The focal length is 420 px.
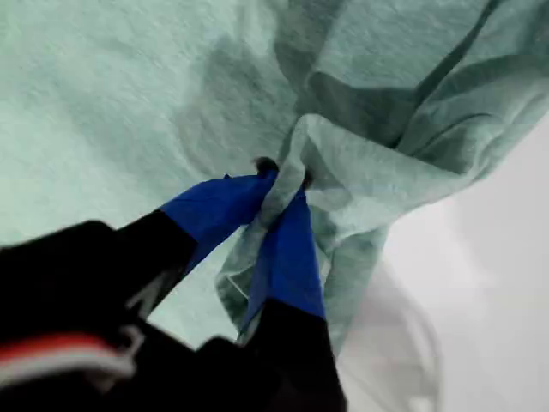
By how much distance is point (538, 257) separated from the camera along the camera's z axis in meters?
0.179

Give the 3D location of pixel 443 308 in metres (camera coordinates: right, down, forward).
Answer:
(0.082, 0.049, 0.202)

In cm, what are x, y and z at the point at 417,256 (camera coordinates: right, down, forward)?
(6.7, 2.3, 19.5)

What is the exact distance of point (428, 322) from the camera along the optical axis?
8.15 inches

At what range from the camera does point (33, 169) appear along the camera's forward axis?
10.76 inches

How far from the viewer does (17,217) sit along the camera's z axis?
0.977 ft

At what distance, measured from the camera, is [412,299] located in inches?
8.05

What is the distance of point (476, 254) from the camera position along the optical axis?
18.7 centimetres

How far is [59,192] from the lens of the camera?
0.273m

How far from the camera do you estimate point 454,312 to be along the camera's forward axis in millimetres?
201

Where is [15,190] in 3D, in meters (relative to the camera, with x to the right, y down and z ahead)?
(-0.173, -0.011, 0.287)

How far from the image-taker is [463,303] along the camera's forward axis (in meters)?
0.198
